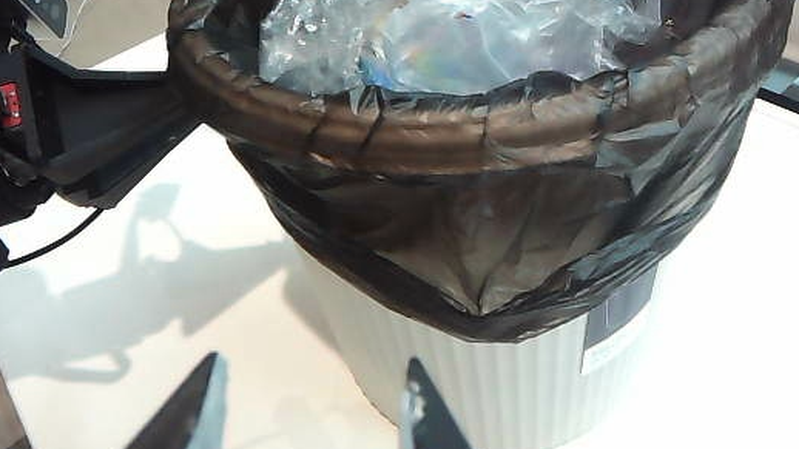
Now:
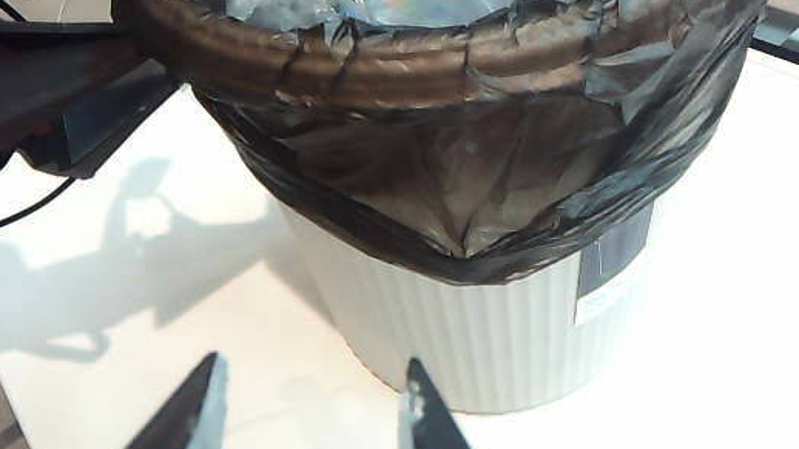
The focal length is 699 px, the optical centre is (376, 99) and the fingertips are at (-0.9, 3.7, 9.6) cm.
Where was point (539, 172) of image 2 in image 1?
[552, 234]
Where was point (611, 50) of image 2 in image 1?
[621, 126]
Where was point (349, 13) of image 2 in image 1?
[373, 72]
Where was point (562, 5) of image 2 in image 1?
[575, 82]
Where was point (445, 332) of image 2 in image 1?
[456, 382]
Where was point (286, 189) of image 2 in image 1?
[311, 239]
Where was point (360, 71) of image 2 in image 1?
[385, 139]
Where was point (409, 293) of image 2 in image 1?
[423, 345]
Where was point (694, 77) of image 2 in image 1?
[700, 151]
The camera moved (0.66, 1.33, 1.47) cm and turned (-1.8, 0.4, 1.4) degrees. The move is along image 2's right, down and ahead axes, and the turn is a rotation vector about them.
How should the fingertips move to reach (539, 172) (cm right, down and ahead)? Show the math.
Same point in image 1: (552, 234)
Lens distortion: small
Without the rotation = (552, 234) rotated by (1.8, -0.4, -1.4) degrees = (549, 207)
Shift in y = 207 − 172 = 35 px
Pixels from centre = 207 − 99 = 108 px
Depth = (focal length × move down − pixels from centre × move ahead) ÷ shift = (699 × 1.33 − 108 × 1.47) ÷ 35 = (929.67 − 158.76) ÷ 35 = 770.91 ÷ 35 = 22.0 cm
Right of the camera = (x − centre x) × depth ÷ focal length = (539 − 376) × 22.0 ÷ 699 = 5.1 cm
Down from the camera = (y − centre y) × depth ÷ focal length = (172 − 99) × 22.0 ÷ 699 = 2.3 cm
Offset = (right, down, depth) − fingertips = (5.1, 2.3, 22.0) − (-0.9, 3.7, 9.6) = (6.0, -1.4, 12.4) cm
If I closed now, would that point be between the fingertips? no
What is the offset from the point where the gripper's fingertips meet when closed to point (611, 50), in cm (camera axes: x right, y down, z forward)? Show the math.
Same point in image 1: (621, 126)
Lens distortion: small
Without the rotation = (621, 126) rotated by (1.8, -0.4, -1.4) degrees = (616, 98)
Shift in y = 98 − 50 = 48 px
Pixels from centre = 98 − 99 = -1 px
Depth = (focal length × move down − pixels from centre × move ahead) ÷ shift = (699 × 1.33 − (-1) × 1.47) ÷ 48 = (929.67 − (-1.47)) ÷ 48 = 931.14 ÷ 48 = 19.4 cm
Right of the camera = (x − centre x) × depth ÷ focal length = (611 − 376) × 19.4 ÷ 699 = 6.5 cm
Down from the camera = (y − centre y) × depth ÷ focal length = (50 − 99) × 19.4 ÷ 699 = -1.4 cm
Offset = (right, down, depth) − fingertips = (6.5, -1.4, 19.4) − (-0.9, 3.7, 9.6) = (7.4, -5.1, 9.8) cm
If I closed now, would that point be between the fingertips? no
